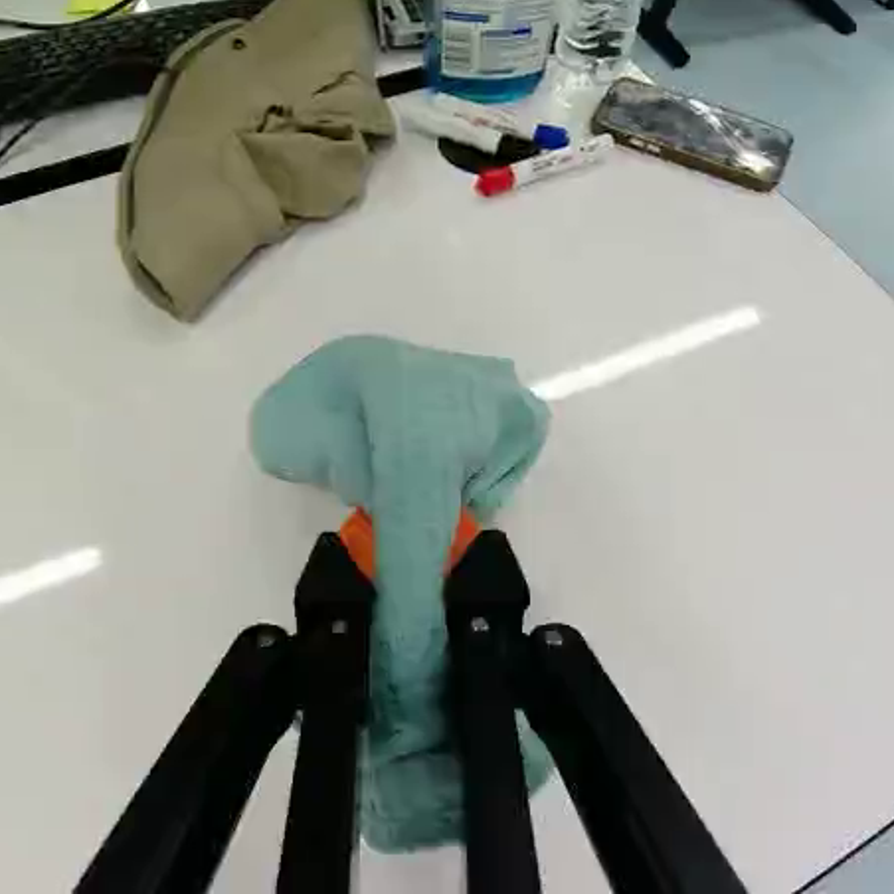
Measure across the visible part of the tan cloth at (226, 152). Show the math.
Real size ≈ 27.7 cm
Edge pixels: (116, 234), (373, 46)
Size in the image = sqrt((373 - 116)^2 + (234 - 46)^2) = 318 px
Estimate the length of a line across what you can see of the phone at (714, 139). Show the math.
Real size ≈ 15.9 cm
Edge pixels: (602, 101), (784, 164)
Size in the image = sqrt((784 - 602)^2 + (164 - 101)^2) = 193 px
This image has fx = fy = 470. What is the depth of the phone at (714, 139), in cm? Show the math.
Distance from the camera = focal length * real size / size in the image = 470 * 15.9 / 193 = 38.7 cm
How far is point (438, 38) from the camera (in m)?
0.394
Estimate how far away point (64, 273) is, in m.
0.351
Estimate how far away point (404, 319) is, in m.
0.330
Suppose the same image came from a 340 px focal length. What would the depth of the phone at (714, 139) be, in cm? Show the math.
Distance from the camera = focal length * real size / size in the image = 340 * 15.9 / 193 = 28.0 cm
